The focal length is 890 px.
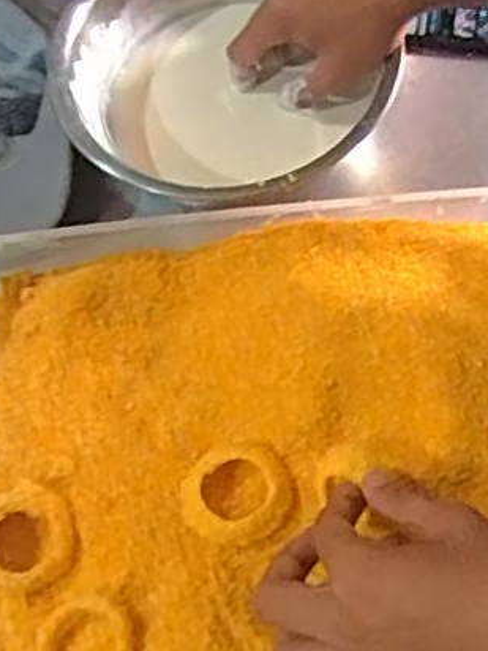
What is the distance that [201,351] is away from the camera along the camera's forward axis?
1.902ft

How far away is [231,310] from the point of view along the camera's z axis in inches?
22.86

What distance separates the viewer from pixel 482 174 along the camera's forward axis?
2.088ft

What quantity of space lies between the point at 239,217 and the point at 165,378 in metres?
0.112

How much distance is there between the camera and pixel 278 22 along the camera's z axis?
23.16 inches

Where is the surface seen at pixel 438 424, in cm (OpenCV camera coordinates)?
(11.0, 5.5, 50.5)

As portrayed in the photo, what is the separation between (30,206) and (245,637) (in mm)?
340

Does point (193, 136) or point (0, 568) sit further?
point (193, 136)

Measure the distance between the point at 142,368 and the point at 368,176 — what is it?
0.722ft

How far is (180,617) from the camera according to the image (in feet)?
1.641

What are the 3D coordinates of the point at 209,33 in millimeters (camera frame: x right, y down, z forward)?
(-27, -229, 686)

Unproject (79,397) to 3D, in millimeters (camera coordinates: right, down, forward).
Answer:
(-99, 42, 568)

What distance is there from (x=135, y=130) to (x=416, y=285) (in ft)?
0.815

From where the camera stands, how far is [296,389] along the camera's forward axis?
53.9 cm

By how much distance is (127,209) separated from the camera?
25.48 inches

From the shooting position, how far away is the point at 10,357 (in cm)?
58.1

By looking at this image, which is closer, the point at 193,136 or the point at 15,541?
the point at 15,541

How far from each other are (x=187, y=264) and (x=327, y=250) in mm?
96

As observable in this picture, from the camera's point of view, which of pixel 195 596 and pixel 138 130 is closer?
pixel 195 596

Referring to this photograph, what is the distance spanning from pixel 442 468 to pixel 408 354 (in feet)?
0.220

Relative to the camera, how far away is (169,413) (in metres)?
0.561
